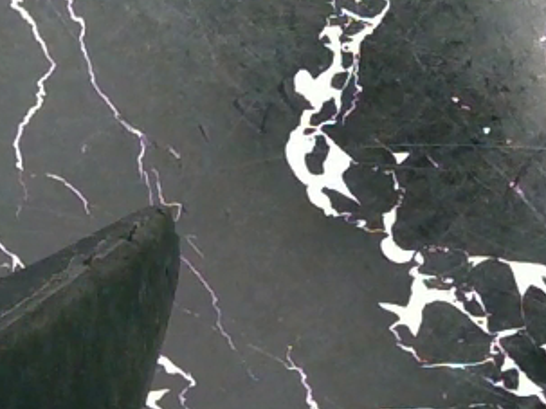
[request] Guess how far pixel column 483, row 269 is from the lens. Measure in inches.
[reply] 8.8 inches
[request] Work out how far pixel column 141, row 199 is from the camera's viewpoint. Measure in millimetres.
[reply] 231 millimetres
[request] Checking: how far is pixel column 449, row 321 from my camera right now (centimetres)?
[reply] 23.1 centimetres
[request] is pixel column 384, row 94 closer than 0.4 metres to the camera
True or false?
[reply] true
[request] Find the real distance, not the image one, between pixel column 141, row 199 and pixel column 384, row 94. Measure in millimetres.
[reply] 75 millimetres
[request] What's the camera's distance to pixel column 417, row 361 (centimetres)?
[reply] 23.7 centimetres
